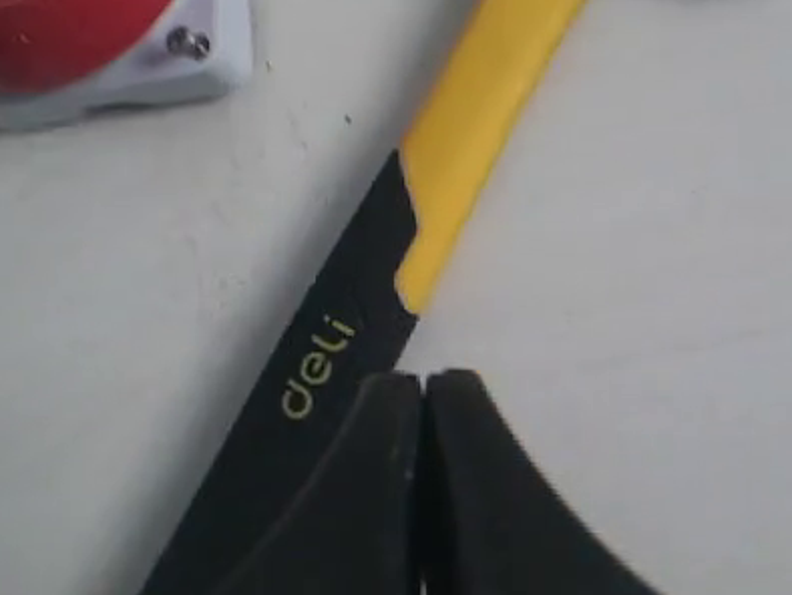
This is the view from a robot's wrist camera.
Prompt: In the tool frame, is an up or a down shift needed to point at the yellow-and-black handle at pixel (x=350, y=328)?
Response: Down

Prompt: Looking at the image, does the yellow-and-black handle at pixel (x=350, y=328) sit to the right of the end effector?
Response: No

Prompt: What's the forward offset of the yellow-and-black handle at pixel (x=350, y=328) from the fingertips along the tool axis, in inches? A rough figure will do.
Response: Around 5 in

